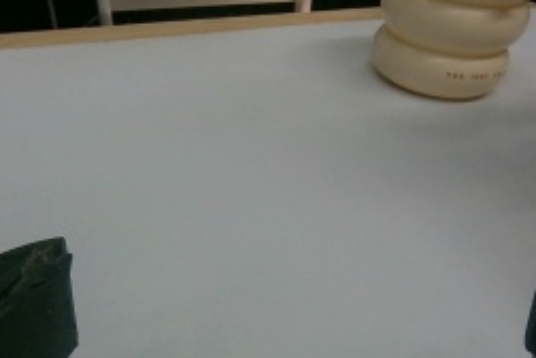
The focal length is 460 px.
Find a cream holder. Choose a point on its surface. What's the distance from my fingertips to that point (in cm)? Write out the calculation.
Where the fingertips would meet: at (296, 271), depth ≈ 11.4 cm
Cream holder: at (454, 26), depth ≈ 30.1 cm
Forward = object depth - fingertip depth = 30.1 - 11.4 = 18.7 cm
Right of the fingertips ≈ 11.9 cm
Down from the fingertips ≈ -14.8 cm
Straight-line distance = √(forward² + right² + down²) = √(18.7² + 11.9² + (-14.8)²) = 26.7 cm
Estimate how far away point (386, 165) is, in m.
0.271
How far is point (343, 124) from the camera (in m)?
0.302
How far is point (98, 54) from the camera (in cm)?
36.2
